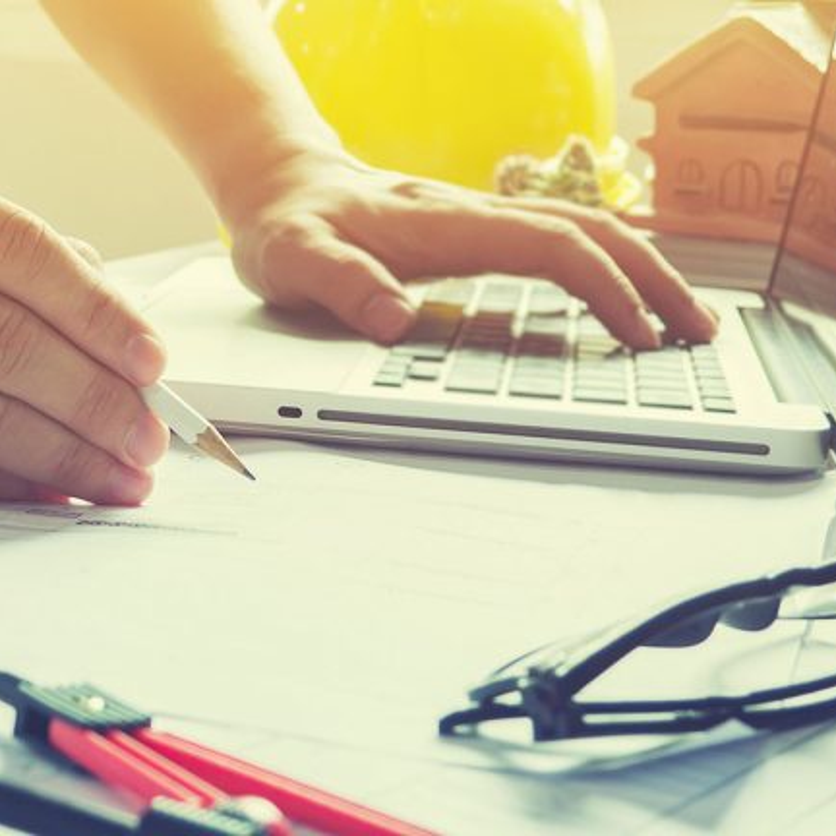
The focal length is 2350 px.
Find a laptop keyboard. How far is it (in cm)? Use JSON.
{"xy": [544, 353], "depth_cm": 73.6}
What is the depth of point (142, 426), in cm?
60.6
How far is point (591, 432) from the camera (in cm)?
65.5
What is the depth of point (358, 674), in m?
0.497
